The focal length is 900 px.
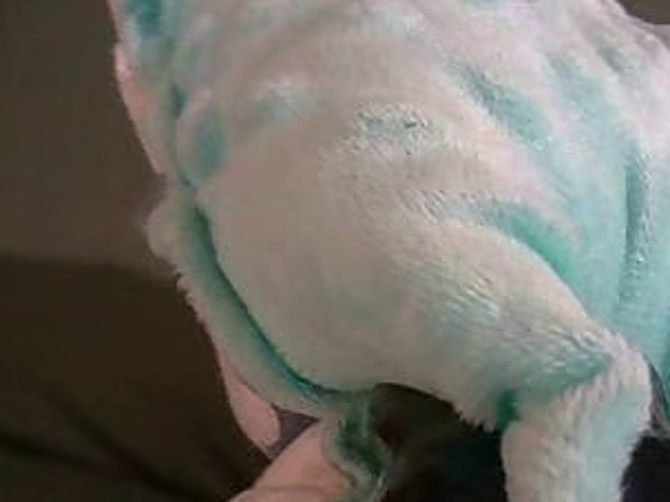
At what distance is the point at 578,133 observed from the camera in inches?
4.52

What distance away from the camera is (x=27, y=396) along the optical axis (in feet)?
0.998

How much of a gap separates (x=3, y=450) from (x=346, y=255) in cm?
24.3

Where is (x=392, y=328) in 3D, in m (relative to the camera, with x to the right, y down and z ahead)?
(0.005, 0.007, 0.077)

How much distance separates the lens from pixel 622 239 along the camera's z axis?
113 mm

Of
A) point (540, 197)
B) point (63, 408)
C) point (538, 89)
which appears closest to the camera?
point (540, 197)

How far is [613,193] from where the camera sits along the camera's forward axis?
0.375 ft

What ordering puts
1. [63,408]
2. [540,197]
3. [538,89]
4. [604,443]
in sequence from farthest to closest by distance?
[63,408] > [538,89] > [540,197] > [604,443]

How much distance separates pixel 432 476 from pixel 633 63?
90 millimetres

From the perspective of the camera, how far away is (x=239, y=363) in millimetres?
107

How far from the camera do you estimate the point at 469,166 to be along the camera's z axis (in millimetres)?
89

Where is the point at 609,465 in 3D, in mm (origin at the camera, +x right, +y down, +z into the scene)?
(20, 16, 63)

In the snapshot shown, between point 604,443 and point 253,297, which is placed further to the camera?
point 253,297

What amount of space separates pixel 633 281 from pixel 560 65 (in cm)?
3.3

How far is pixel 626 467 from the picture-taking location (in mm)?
64

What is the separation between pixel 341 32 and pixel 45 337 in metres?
0.231

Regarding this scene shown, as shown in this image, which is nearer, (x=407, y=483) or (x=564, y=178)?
(x=407, y=483)

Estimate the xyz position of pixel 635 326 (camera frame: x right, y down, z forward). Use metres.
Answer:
(0.038, 0.009, 0.109)

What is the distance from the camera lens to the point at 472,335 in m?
0.070

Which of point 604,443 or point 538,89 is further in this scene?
point 538,89

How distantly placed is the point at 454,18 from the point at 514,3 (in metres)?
0.017

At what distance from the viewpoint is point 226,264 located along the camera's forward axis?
0.343 feet
